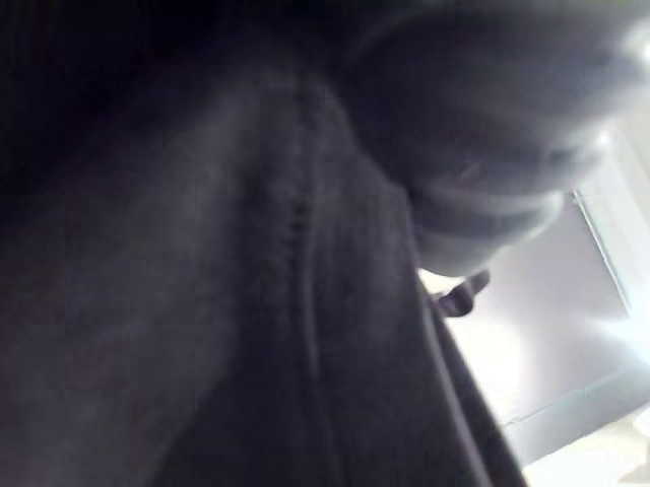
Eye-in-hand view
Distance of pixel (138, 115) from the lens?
6 cm.

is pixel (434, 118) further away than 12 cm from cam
No.

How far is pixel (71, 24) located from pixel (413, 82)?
6 cm.

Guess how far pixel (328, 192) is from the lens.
6 cm.

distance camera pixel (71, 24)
6 cm.

